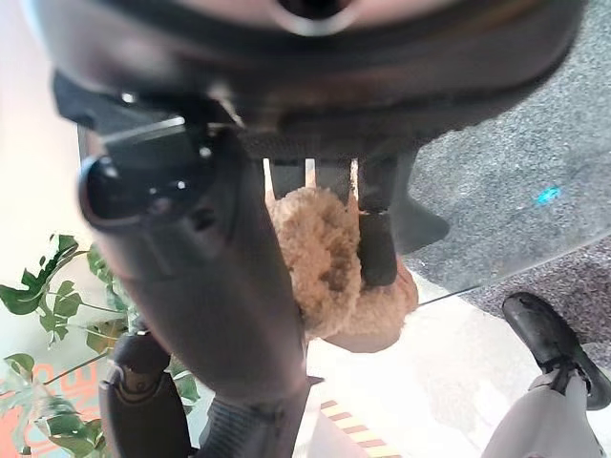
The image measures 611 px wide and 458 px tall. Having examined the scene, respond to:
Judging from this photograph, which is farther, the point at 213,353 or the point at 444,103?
the point at 213,353

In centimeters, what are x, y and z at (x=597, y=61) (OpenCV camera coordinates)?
(42.5, -25.2, 40.6)

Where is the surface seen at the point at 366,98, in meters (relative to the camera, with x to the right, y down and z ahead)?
(0.011, -0.024, 0.051)

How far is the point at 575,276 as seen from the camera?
0.459 metres

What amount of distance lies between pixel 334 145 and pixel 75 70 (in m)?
0.049

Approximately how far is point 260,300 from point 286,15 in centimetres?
5.9

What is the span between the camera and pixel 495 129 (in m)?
0.508

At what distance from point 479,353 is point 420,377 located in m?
0.163

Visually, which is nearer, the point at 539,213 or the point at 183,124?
the point at 183,124

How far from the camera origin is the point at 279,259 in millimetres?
77

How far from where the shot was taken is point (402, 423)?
0.736 m

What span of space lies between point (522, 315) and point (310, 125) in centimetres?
62.0

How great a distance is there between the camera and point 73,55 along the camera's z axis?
0.042 metres

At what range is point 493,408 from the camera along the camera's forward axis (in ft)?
1.864

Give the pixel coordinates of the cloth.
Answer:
(330, 262)

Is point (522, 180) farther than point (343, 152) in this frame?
Yes

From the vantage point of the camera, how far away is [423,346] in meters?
0.674

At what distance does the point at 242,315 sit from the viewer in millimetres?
74
